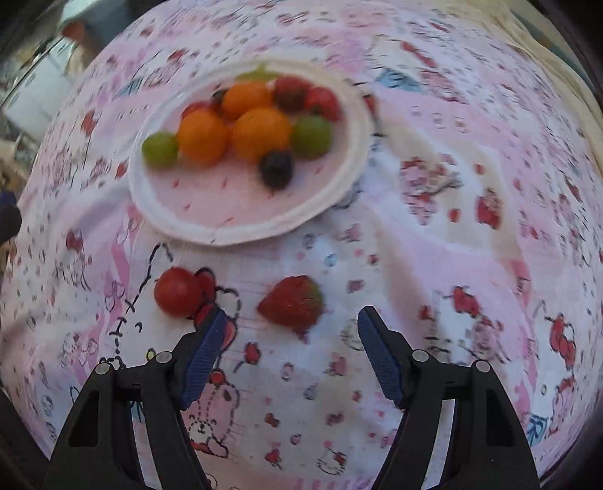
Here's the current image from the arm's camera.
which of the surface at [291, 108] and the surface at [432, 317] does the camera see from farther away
The surface at [291, 108].
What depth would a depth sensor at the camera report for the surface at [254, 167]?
17 centimeters.
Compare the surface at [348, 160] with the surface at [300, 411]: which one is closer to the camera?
The surface at [300, 411].
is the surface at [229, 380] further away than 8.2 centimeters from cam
Yes.
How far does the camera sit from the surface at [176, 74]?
19 centimeters.
